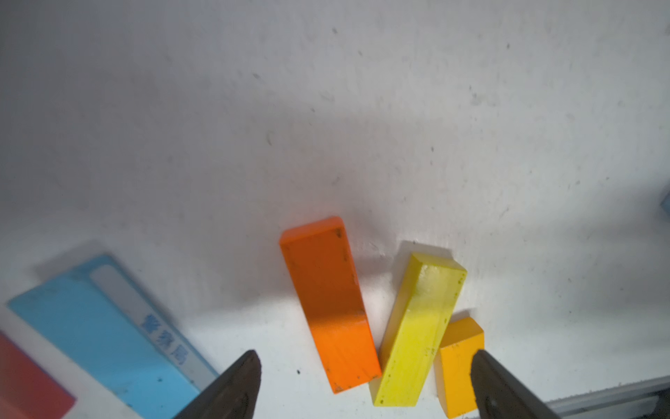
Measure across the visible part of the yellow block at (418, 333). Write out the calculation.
Physical size ≈ 3.2 cm
Edge pixels: (388, 322), (440, 342)
Size in the image = √((440 − 388)² + (342 − 322)²) = 56 px
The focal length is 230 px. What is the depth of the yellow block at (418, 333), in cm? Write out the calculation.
Distance = focal length × physical size ÷ size in the image = 230 × 3.2 ÷ 56 = 13.1 cm
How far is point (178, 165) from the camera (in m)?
0.096
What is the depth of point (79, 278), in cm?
9.1
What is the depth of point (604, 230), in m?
0.150
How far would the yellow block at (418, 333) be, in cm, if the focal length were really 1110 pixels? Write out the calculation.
Distance = focal length × physical size ÷ size in the image = 1110 × 3.2 ÷ 56 = 63.4 cm
